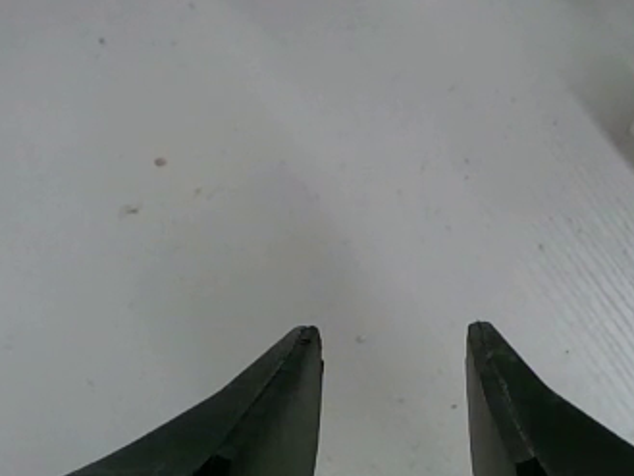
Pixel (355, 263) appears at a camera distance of 34.9 centimeters.
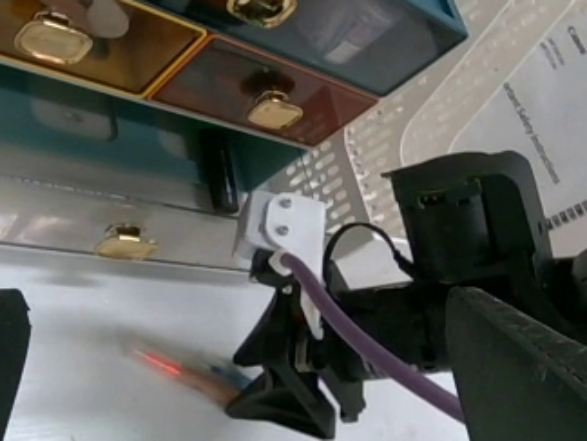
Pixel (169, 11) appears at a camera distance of 38.6 centimeters.
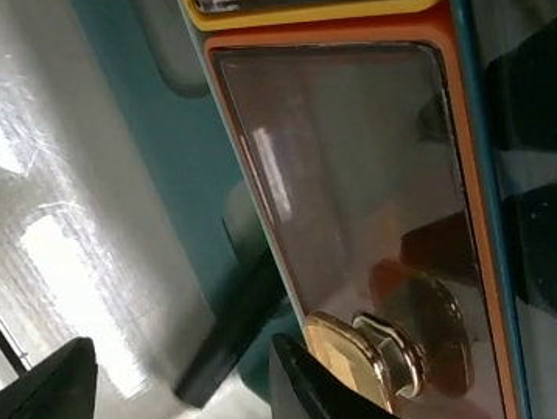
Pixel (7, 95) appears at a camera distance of 20.0 centimeters.
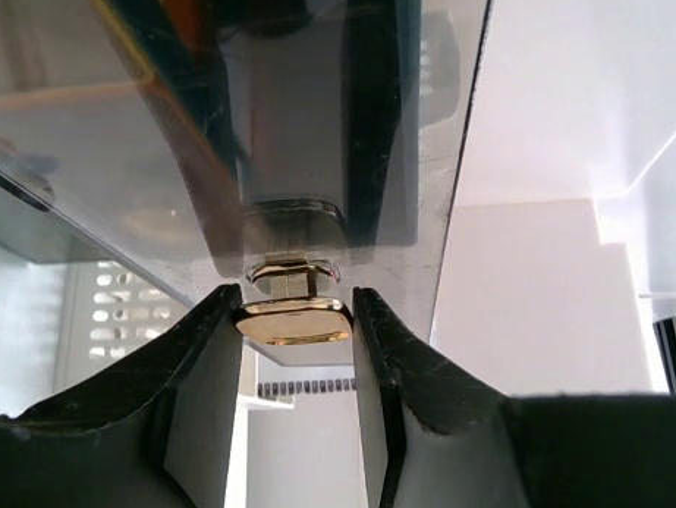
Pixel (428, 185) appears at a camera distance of 10.3 centimeters.
